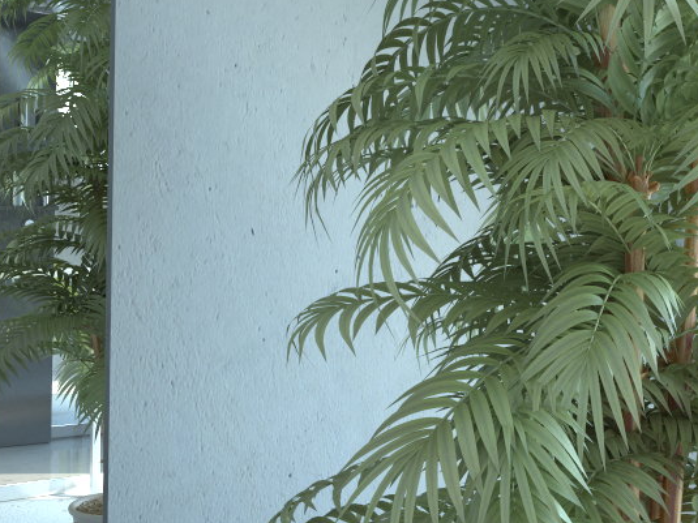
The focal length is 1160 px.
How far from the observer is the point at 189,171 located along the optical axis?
2333mm

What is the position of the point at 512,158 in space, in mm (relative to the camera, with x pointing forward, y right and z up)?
(1270, 181, 114)

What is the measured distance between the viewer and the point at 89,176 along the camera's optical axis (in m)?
2.26

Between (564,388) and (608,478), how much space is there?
16cm

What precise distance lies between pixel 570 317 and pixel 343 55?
4.41ft

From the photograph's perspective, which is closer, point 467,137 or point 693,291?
point 467,137

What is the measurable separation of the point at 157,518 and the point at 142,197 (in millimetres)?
630

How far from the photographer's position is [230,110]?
2.37m

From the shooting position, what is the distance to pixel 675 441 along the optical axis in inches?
55.7

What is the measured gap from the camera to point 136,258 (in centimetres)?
229

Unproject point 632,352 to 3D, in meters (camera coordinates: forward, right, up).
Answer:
(1.24, 0.31, -0.10)

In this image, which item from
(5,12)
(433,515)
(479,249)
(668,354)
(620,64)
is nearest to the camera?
(433,515)

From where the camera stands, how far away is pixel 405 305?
1164 millimetres

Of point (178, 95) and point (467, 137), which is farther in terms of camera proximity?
point (178, 95)

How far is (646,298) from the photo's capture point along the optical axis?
4.91ft

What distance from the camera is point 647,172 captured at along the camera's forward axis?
1.43 m

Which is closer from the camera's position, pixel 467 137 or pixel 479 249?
pixel 467 137

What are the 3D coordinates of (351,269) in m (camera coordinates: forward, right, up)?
(2.52, 0.01, -0.02)

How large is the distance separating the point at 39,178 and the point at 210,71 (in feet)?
1.29

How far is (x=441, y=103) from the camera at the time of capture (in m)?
1.51

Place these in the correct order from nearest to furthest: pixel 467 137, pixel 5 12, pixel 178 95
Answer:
pixel 467 137 → pixel 5 12 → pixel 178 95

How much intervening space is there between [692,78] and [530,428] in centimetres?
51

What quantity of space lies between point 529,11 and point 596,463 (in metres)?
0.63
